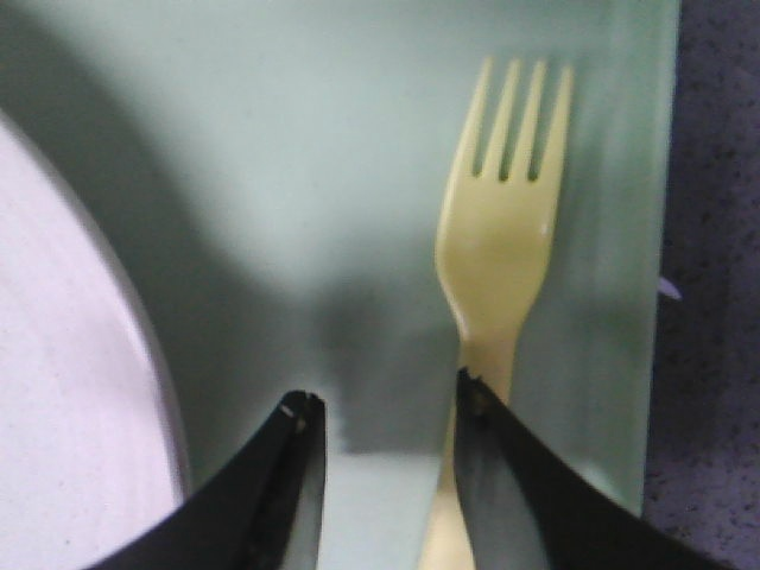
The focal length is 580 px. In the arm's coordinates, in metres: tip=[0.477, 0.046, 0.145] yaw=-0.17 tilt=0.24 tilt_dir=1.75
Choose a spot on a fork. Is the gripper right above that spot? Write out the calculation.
Fork: at (494, 236)
Spot straight below the gripper: (398, 391)
Gap right in the image ≈ 0.022 m
Gap up in the image ≈ 0.037 m
Image right, in the arm's axes = (cos(yaw), sin(yaw)) = (cos(-0.17), sin(-0.17)) = (0.986, -0.169)
Image up, in the arm's axes = (-sin(yaw), cos(yaw)) = (0.169, 0.986)
Move = gap right × image right + gap up × image up = 0.022 × (0.986, -0.169) + 0.037 × (0.169, 0.986) = (0.028, 0.033) m
Goal = tip + move = (0.477, 0.046) + (0.028, 0.033) = (0.505, 0.079) m
Distance to move = √(0.028² + 0.033²) = 0.043 m
Lined up (within 0.02 m)? 0.043 ≥ 0.02, so no
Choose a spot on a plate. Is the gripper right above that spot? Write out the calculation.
Plate: at (90, 442)
Spot straight below the gripper: (398, 391)
Gap right in the image ≈ -0.075 m
Gap up in the image ≈ -0.011 m
Image right, in the arm's axes = (cos(yaw), sin(yaw)) = (cos(-0.17), sin(-0.17)) = (0.986, -0.169)
Image up, in the arm's axes = (-sin(yaw), cos(yaw)) = (0.169, 0.986)
Move = gap right × image right + gap up × image up = -0.075 × (0.986, -0.169) + (-0.011) × (0.169, 0.986) = (-0.076, 0.002) m
Goal = tip + move = (0.477, 0.046) + (-0.076, 0.002) = (0.401, 0.048) m
Distance to move = √((-0.076)² + 0.002²) = 0.076 m
Lined up (within 0.02 m)? 0.076 ≥ 0.02, so no
